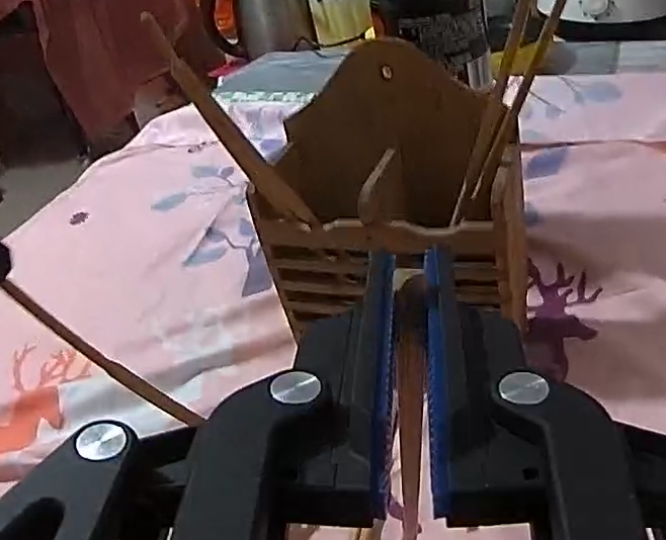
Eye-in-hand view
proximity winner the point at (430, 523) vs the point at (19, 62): the point at (430, 523)
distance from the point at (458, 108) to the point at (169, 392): 27 centimetres
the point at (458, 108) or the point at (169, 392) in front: the point at (458, 108)
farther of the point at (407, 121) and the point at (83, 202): the point at (83, 202)
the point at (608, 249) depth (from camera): 42 centimetres
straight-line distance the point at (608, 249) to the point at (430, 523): 24 centimetres
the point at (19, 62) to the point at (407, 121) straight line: 237 centimetres
